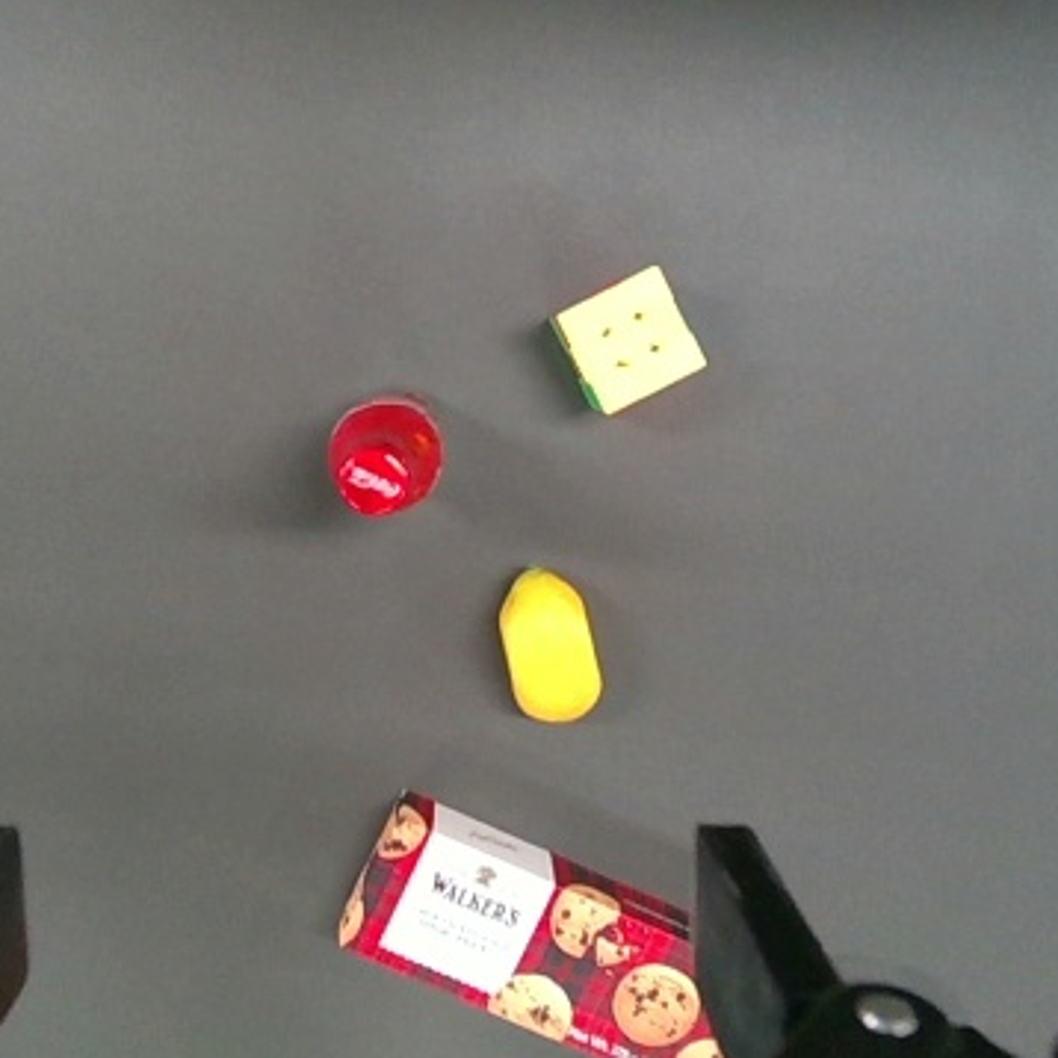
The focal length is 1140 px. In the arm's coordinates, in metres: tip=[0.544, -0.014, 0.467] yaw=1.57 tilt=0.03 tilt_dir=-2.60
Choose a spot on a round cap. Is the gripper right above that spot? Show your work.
Round cap: at (382, 462)
Going straight down, the gripper lands at: (411, 503)
Error right in the picture ~ -0.012 m
Error up in the picture ~ 0.018 m
Picture right, in the arm's axes = (cos(yaw), sin(yaw)) = (cos(1.57), sin(1.57)) = (0.001, 1.000)
Picture up, in the arm's axes = (-sin(yaw), cos(yaw)) = (-1.000, 0.001)
Move = error right * picture right + error up * picture up = -0.012 * (0.001, 1.000) + 0.018 * (-1.000, 0.001) = (-0.018, -0.012) m
Goal = tip + move = (0.544, -0.014) + (-0.018, -0.012) = (0.526, -0.026) m
Distance to move = sqrt((-0.018)**2 + (-0.012)**2) = 0.022 m
Lined up (within 0.02 m)? 0.022 >= 0.02, so no
